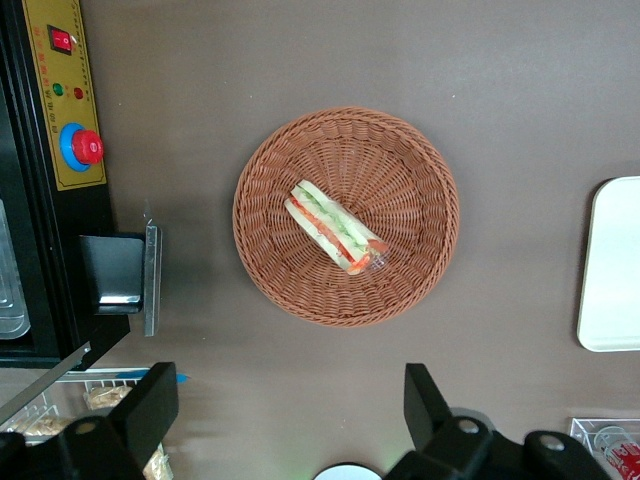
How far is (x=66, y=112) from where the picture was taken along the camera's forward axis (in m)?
0.457

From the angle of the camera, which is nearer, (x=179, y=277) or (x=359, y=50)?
(x=359, y=50)

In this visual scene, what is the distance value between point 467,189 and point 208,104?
0.373 meters

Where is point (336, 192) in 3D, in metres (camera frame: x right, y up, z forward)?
(0.019, 0.072, 0.531)

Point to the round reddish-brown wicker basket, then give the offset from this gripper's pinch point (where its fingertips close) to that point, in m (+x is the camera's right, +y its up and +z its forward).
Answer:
[400,150], offset (0.112, 0.174, 0.336)

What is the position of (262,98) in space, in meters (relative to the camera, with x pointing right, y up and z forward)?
(-0.080, 0.196, 0.517)

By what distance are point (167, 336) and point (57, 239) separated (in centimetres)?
24.8

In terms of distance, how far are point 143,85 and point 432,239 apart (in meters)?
0.442

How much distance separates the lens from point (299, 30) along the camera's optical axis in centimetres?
49.1

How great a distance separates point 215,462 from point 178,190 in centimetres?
49.8

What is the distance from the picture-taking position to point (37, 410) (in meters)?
0.656

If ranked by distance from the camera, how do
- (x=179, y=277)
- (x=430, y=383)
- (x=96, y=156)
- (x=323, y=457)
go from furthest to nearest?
(x=323, y=457) → (x=179, y=277) → (x=96, y=156) → (x=430, y=383)

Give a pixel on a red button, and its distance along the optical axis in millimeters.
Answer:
(85, 147), 464 millimeters

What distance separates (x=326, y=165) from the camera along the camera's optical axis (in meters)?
0.522

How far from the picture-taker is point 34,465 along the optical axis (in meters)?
0.098

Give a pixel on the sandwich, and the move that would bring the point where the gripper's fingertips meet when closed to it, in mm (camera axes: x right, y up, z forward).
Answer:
(335, 228), offset (27, 72, 299)

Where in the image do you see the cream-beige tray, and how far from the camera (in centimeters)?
(612, 264), 55.3 centimeters

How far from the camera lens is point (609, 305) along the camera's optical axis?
571 millimetres

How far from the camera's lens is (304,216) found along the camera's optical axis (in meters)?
0.494

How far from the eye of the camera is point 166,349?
639mm

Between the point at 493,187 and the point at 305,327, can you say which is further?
the point at 305,327
